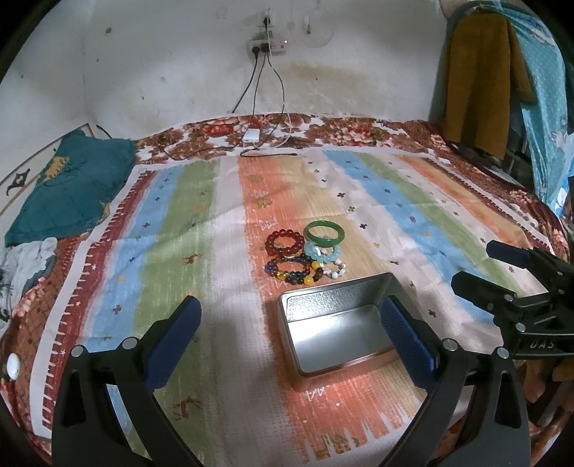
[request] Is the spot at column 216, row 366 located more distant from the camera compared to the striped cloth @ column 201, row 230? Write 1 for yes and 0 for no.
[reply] 0
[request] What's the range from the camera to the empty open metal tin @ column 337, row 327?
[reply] It's about 25.6 cm away.
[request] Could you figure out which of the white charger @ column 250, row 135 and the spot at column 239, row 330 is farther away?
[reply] The white charger @ column 250, row 135 is the more distant one.
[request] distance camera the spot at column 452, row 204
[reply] The camera is 53.7 cm from the spot at column 452, row 204.
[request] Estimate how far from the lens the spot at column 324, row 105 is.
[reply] Looks like 99.7 cm.
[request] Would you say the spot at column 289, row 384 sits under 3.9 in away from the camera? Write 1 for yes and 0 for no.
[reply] 0
